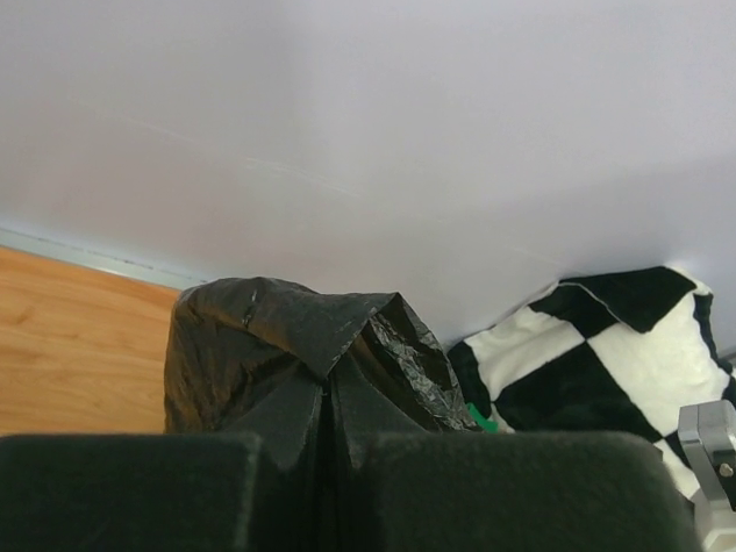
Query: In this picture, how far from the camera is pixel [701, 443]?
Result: About 25.4 centimeters
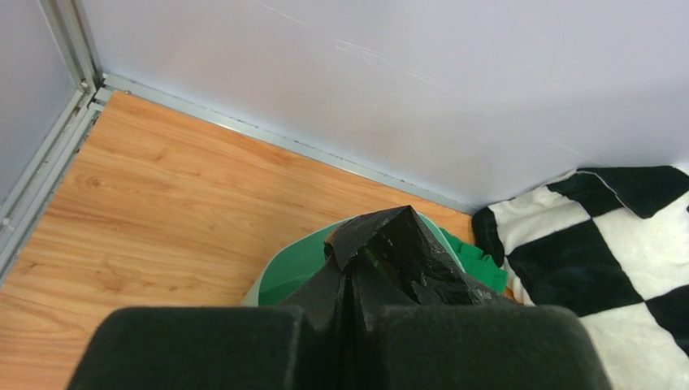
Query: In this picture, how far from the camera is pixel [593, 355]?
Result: About 3.2 centimeters
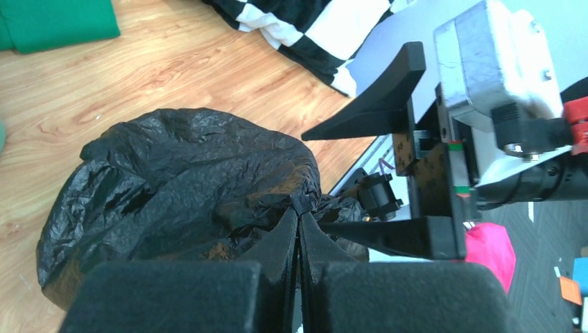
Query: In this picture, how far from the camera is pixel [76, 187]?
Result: About 27.8 centimeters
